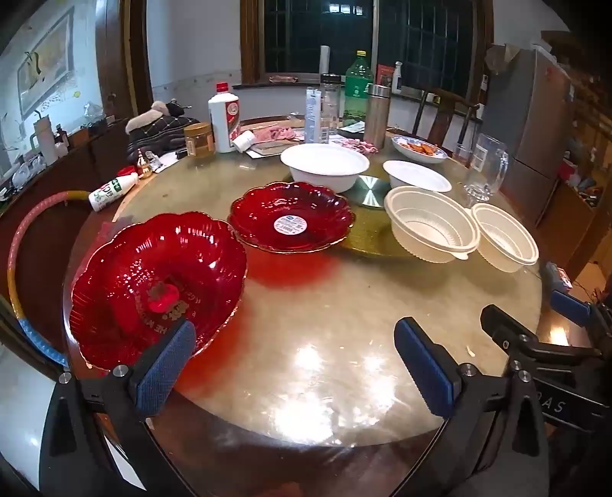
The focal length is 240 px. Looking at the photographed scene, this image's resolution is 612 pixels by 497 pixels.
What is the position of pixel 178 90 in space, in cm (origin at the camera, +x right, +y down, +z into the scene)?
(-92.6, -128.1, 139.5)

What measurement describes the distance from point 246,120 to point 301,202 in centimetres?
80.2

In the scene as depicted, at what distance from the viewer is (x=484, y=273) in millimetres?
298

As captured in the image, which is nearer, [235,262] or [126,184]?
[235,262]

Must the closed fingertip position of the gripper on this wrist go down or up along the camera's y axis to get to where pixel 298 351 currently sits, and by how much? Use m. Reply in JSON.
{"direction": "down", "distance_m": 0.069}

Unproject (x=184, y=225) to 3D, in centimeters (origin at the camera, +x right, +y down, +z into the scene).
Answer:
(-13.1, -3.0, 25.7)

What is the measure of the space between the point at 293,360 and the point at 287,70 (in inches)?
73.82

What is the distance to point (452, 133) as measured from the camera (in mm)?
1142

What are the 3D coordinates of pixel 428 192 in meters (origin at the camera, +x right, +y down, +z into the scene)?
(0.210, -0.092, 0.320)

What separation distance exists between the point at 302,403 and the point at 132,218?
15.97 inches

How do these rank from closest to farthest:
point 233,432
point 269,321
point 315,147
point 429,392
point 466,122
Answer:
1. point 429,392
2. point 233,432
3. point 269,321
4. point 315,147
5. point 466,122

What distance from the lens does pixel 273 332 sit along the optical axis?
0.794 ft

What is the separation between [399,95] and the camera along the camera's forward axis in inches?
51.33

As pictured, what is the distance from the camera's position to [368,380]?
0.201 metres

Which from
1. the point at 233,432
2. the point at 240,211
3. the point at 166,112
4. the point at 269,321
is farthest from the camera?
the point at 166,112

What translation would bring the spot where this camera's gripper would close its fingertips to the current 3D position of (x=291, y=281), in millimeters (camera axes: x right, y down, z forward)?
(-4, 4, 162)

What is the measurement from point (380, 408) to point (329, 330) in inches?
4.04

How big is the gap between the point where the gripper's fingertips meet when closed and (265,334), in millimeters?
126

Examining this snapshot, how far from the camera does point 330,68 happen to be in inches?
51.58

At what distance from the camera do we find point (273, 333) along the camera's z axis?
9.50 inches

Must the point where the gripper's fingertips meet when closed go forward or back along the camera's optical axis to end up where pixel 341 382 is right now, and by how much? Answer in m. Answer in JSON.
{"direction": "forward", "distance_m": 0.071}

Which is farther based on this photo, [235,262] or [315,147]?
[315,147]

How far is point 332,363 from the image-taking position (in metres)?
0.216

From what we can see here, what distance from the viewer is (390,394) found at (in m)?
0.188

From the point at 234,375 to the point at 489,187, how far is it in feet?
1.965

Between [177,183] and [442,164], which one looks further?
[442,164]

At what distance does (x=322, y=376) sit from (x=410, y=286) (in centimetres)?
16.9
